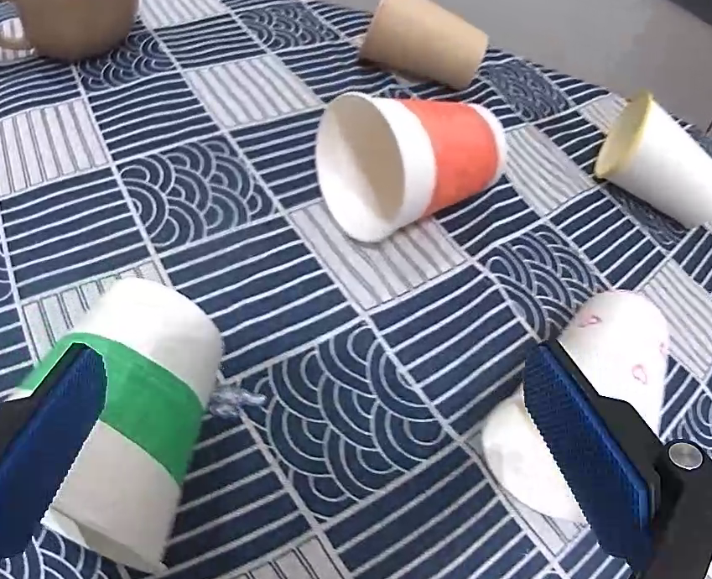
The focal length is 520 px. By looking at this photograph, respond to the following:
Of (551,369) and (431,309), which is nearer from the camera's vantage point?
(551,369)

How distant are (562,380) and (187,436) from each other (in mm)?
116

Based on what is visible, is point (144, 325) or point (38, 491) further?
point (144, 325)

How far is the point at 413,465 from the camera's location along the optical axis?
0.215 metres

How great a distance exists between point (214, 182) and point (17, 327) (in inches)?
5.38

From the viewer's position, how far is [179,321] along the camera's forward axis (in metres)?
0.172

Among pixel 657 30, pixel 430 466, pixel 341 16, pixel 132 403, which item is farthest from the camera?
pixel 657 30

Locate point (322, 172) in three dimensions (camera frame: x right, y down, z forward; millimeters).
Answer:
(-19, -66, 285)

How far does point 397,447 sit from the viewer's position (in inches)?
8.62

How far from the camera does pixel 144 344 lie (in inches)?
6.24

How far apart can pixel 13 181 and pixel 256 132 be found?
6.14 inches

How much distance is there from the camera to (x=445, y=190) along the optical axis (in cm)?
25.7

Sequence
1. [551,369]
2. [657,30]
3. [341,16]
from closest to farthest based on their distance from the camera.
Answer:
[551,369]
[341,16]
[657,30]

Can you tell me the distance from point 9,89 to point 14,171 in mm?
92

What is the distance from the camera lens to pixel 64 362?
9.5cm

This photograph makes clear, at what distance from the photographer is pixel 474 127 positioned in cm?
26.5

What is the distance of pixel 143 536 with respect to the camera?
0.427 feet

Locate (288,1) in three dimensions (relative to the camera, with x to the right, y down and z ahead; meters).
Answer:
(-0.060, -0.263, 0.419)

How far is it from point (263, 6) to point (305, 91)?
0.136 metres

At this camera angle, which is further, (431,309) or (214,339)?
(431,309)

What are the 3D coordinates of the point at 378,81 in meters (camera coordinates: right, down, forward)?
(0.019, -0.157, 0.371)

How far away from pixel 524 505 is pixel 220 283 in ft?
0.585

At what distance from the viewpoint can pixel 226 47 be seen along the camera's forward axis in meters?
0.363
